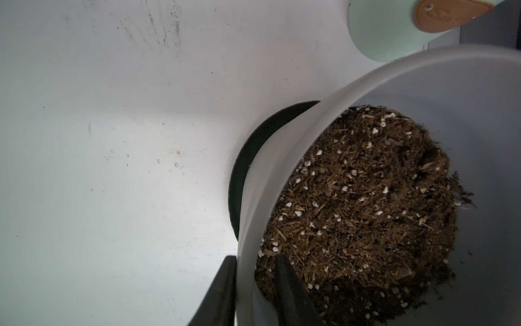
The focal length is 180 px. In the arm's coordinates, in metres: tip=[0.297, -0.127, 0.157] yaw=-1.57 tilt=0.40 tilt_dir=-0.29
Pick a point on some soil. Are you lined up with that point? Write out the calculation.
Soil: pixel (362, 228)
Where the gripper would land: (258, 264)
Offset right in the image ~ 0.086 m
Offset up in the image ~ -0.003 m
Image right, in the arm's axes = (cos(yaw), sin(yaw)) = (cos(-1.57), sin(-1.57)) = (0.001, -1.000)
Image up, in the arm's axes = (-sin(yaw), cos(yaw)) = (1.000, 0.001)
Move = offset right * image right + offset up * image up = 0.086 * (0.001, -1.000) + (-0.003) * (1.000, 0.001) = (-0.003, -0.086) m
Goal = tip + move = (0.297, -0.127) + (-0.003, -0.086) = (0.294, -0.213) m
Distance to move = sqrt((-0.003)**2 + (-0.086)**2) = 0.086 m
Lined up (within 0.02 m)? 0.086 >= 0.02, so no
